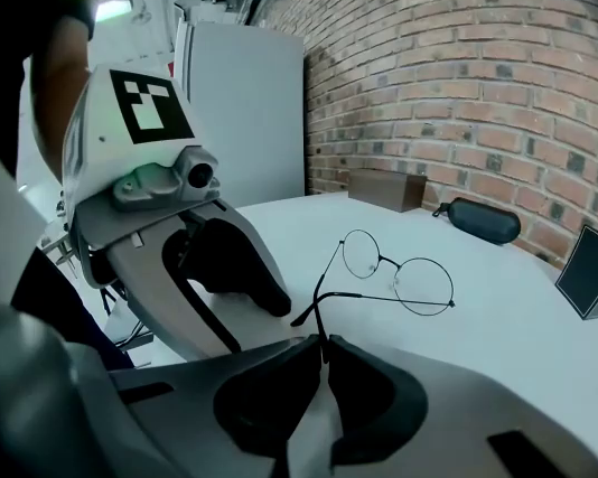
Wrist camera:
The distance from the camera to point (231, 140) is 62.9 centimeters.
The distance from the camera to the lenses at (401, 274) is 18.1 centimeters.
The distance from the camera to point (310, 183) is 94.4 centimeters.
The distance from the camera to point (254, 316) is 15.4 centimeters.
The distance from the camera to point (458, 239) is 24.4 centimeters.
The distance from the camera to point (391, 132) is 44.8 centimeters.
